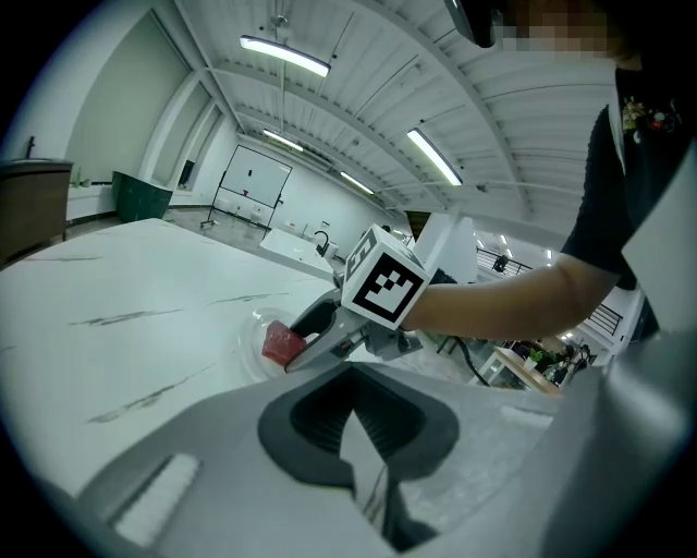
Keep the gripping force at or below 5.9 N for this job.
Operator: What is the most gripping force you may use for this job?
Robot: You may use at most 5.9 N of gripping force.
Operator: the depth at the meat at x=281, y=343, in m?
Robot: Roughly 0.19 m
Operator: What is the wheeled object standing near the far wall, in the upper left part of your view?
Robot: A whiteboard on a stand
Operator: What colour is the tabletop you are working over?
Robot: White with grey streaks
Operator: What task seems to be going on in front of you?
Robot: A person is using a hand-held gripper to handle a red piece that looks like meat at a clear plate.
